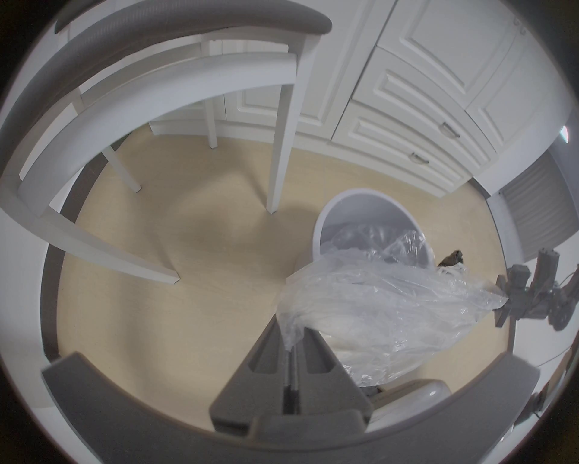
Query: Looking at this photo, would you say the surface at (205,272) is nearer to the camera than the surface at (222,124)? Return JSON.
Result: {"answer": true}
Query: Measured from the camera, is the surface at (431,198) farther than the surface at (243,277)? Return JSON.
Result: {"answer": true}
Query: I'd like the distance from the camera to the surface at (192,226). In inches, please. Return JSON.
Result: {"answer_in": 15.9}
